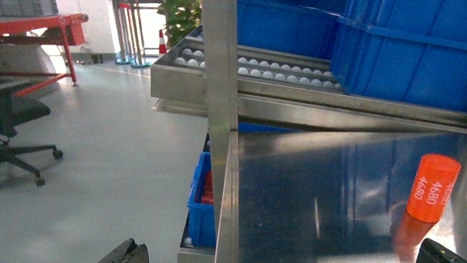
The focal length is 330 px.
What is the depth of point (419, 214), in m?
0.450
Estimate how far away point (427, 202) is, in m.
0.435
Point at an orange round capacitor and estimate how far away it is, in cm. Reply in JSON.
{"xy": [438, 170], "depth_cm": 41.1}
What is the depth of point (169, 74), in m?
0.703
